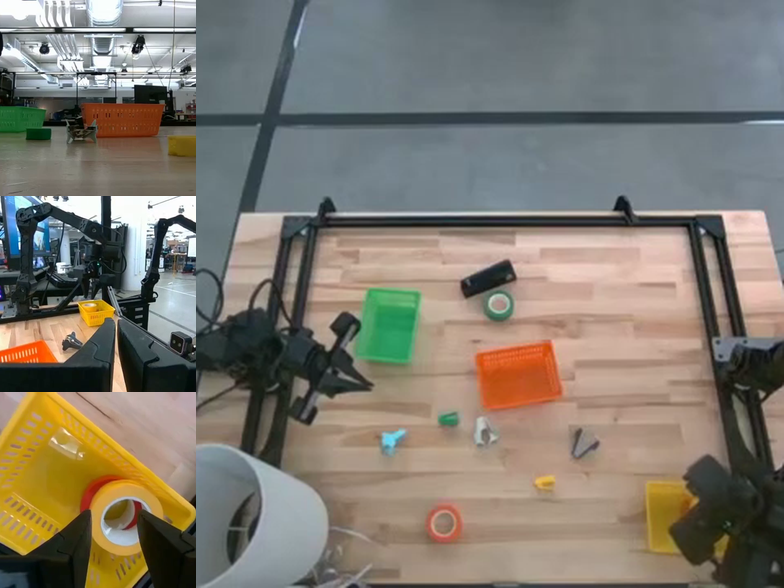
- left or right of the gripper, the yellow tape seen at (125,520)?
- Right, I think.
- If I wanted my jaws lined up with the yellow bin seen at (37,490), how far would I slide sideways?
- 7.7 centimetres left or so.
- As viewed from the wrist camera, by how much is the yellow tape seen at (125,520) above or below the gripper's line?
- Around 3.5 centimetres down, I think.
